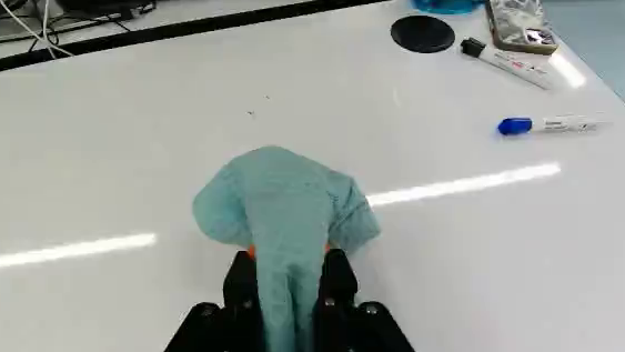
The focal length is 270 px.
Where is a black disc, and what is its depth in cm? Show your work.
Pixel: (423, 33)
Endpoints: (391, 34), (454, 34)
Size in pixels = 454 − 391 = 63 px
Physical size ≈ 8.9 cm
Depth = focal length × physical size / size in pixels = 270 × 8.9 / 63 = 38.1 cm
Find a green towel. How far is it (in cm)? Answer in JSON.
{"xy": [288, 192], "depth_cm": 15.0}
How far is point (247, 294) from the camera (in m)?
0.125
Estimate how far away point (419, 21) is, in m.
0.394
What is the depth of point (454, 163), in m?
0.276
